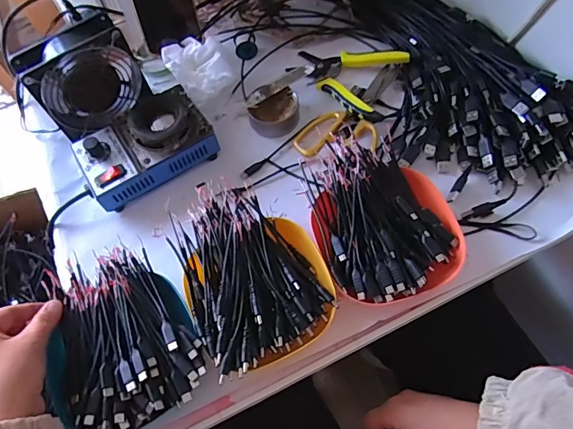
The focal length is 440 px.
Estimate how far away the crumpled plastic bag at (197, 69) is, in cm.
57.6
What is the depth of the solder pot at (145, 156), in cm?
51.8
